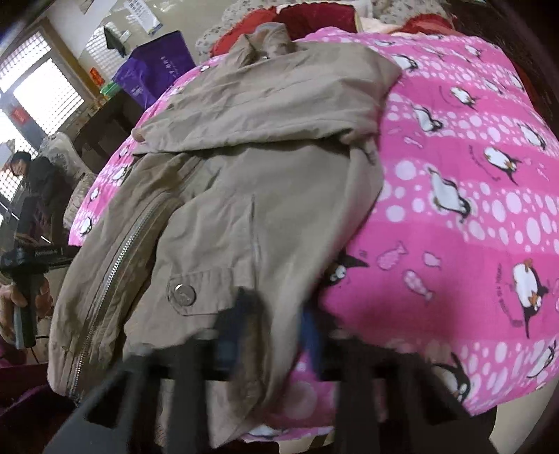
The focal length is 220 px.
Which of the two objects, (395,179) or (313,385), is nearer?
(313,385)

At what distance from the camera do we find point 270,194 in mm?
163

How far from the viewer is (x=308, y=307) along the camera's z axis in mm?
105

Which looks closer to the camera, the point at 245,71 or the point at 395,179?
the point at 395,179

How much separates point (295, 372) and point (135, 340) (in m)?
0.13

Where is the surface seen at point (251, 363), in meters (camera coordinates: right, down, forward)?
(-0.010, 0.069, 0.104)

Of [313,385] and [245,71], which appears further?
[245,71]

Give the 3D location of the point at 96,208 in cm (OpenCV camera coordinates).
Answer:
(-36.7, -6.3, 34.0)

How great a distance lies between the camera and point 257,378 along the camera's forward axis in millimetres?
102

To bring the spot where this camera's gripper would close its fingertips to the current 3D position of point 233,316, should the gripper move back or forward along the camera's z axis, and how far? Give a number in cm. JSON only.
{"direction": "back", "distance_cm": 3.4}

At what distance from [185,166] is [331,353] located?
0.25 m

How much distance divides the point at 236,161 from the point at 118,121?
278.9 centimetres

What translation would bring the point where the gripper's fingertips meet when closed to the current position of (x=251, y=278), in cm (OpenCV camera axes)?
(-1.3, -1.1, 0.5)

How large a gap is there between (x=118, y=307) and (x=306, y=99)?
0.816 ft

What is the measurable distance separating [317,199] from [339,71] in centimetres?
18.3

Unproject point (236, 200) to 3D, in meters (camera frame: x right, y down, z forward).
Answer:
(-0.027, -0.031, 0.170)

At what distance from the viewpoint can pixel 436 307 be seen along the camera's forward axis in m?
0.09

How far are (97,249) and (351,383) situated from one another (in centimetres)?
21.5

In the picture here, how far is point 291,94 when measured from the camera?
17.7 cm

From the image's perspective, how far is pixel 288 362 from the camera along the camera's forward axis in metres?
0.10

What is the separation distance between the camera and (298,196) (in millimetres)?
155

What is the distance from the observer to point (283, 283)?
129 mm

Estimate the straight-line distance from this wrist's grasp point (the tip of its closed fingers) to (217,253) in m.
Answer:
0.05

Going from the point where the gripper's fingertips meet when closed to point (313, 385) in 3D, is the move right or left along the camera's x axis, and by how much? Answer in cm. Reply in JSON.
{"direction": "right", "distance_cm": 2.3}

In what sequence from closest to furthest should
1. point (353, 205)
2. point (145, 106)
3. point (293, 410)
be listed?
point (293, 410) → point (353, 205) → point (145, 106)

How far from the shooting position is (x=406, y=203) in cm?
12.8

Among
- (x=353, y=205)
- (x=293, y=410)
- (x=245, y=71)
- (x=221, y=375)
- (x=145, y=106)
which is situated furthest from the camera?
(x=145, y=106)
